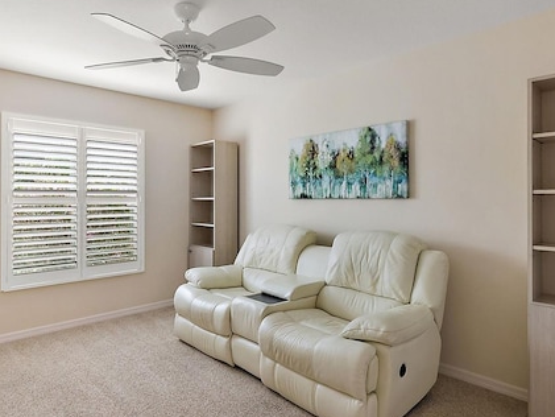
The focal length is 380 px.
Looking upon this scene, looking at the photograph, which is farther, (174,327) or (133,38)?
(174,327)

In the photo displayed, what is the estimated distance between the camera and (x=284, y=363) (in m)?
2.49

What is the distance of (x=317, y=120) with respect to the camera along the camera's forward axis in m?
3.88

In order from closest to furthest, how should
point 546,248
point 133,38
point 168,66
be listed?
point 546,248 < point 133,38 < point 168,66

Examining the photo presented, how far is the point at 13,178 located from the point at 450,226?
3.80 meters

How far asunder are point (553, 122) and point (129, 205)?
151 inches

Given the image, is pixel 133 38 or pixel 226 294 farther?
pixel 226 294

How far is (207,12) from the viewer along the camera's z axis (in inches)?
94.1

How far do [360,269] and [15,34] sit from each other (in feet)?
10.2

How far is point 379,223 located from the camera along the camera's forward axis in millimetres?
3455

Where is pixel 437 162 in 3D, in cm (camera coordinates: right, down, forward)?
(122, -36, 311)

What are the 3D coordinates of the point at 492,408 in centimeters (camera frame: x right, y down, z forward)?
(134, 126, 261)

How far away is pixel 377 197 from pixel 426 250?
66 centimetres

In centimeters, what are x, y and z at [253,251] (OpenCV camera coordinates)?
(-25, 43, 390)

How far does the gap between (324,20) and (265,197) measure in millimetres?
2210

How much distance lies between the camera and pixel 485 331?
2910mm

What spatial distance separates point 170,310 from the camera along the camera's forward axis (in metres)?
4.49

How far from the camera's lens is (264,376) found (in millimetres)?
2662

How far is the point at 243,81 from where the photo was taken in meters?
3.87

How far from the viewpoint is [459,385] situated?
2.92m

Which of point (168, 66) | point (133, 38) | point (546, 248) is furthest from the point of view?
point (168, 66)

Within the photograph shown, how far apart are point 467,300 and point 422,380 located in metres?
0.76

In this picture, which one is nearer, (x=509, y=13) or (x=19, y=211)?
(x=509, y=13)
